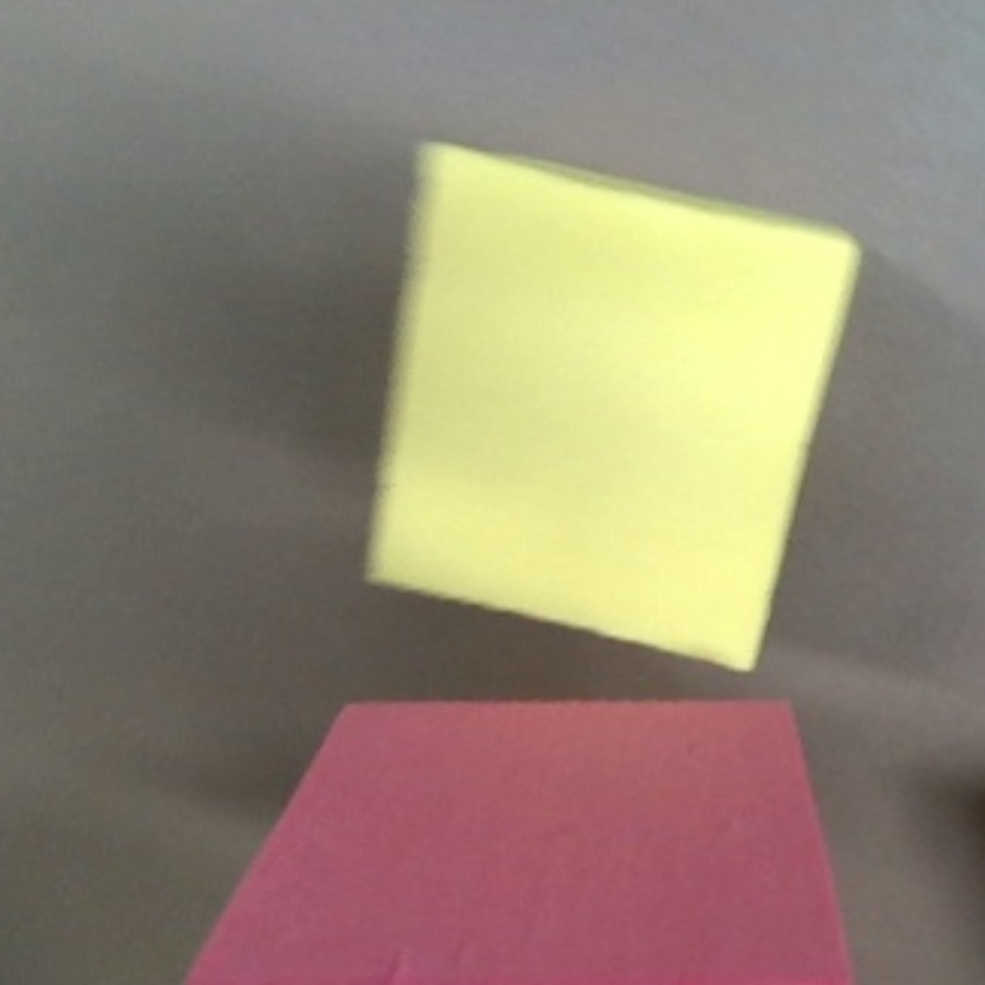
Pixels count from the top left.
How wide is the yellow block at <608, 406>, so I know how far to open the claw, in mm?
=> 60
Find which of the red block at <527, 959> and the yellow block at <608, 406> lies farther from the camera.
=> yellow block
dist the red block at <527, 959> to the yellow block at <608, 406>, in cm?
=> 8.3
